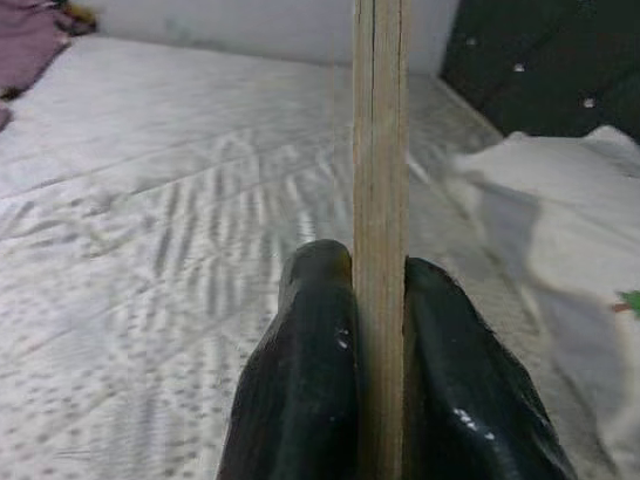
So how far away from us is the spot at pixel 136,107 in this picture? 1.012 m
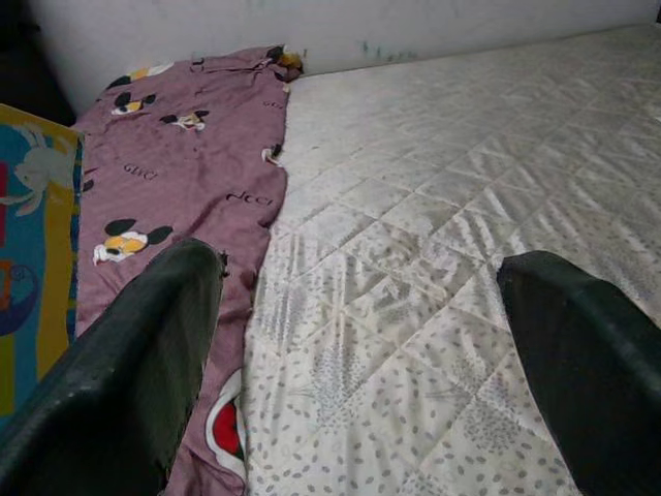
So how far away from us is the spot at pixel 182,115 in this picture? 1.093 m
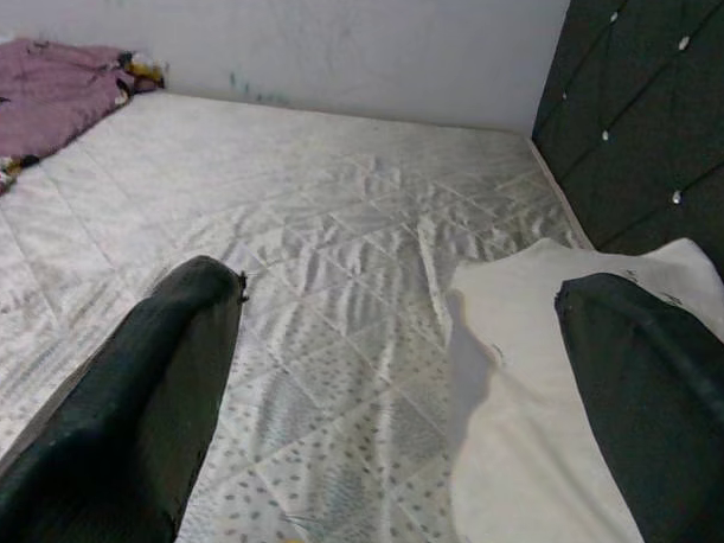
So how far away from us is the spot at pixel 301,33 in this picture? 1.265 m
